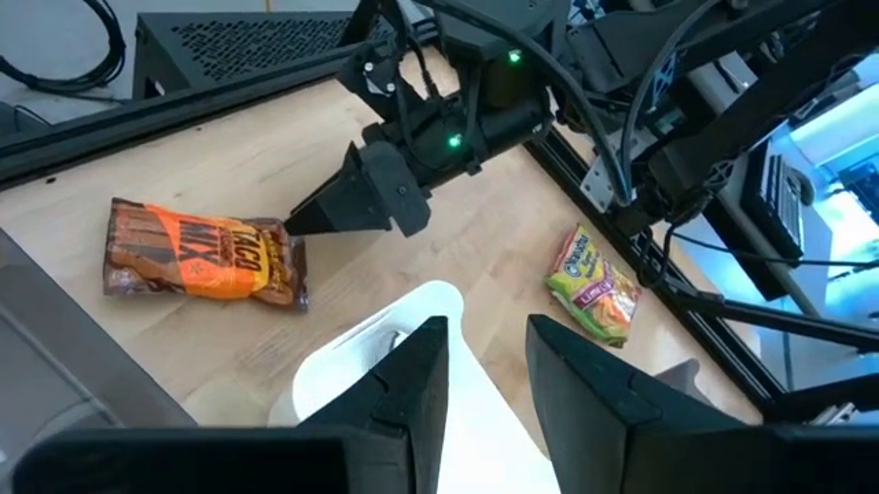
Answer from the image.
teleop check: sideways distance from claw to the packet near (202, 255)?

For the packet near (202, 255): 162 millimetres to the left.

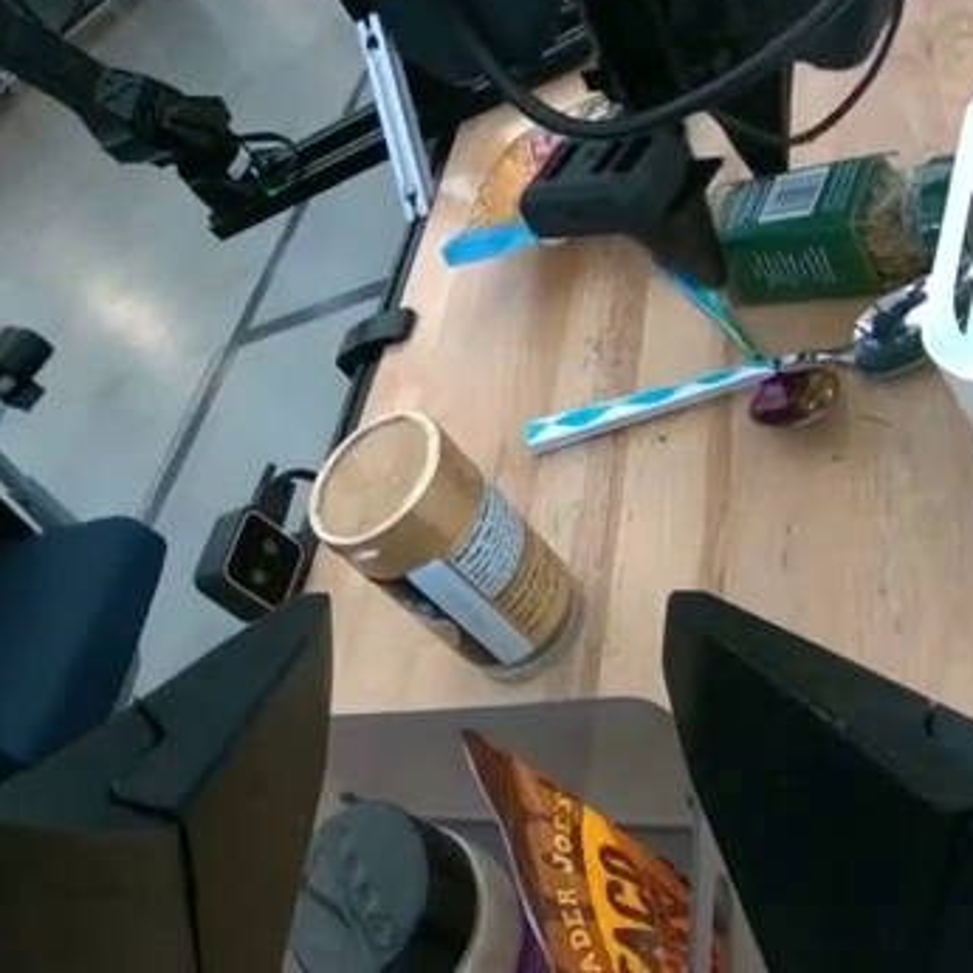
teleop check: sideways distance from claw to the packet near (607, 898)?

For the packet near (607, 898): 35 millimetres to the right.

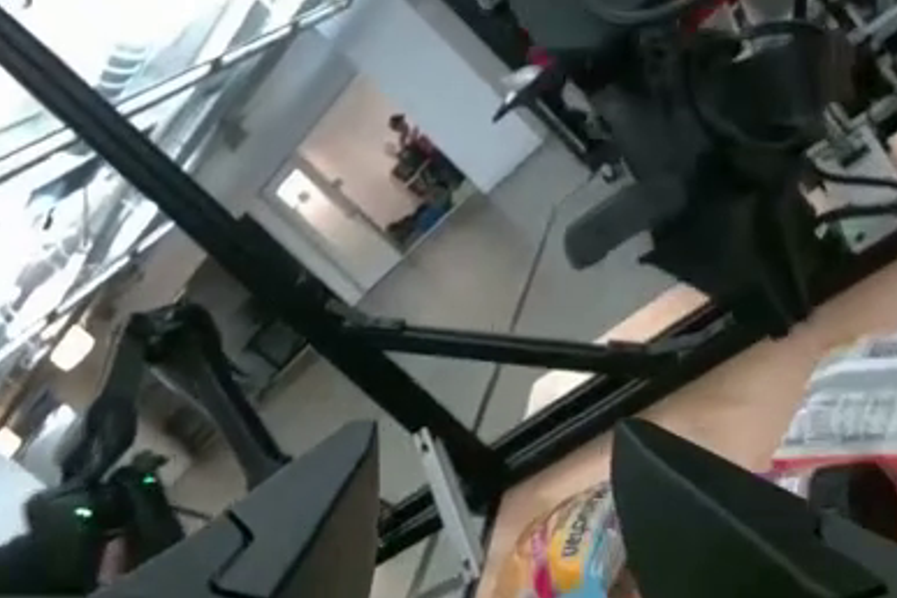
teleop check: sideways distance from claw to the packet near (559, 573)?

For the packet near (559, 573): 79 millimetres to the right.

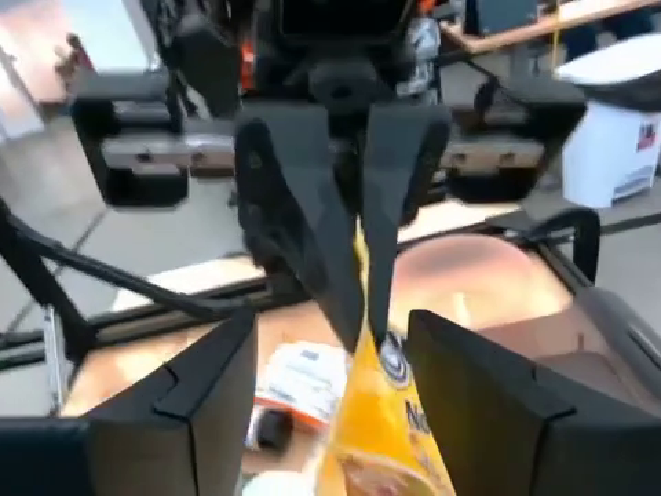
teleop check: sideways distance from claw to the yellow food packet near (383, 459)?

For the yellow food packet near (383, 459): 12 millimetres to the right.

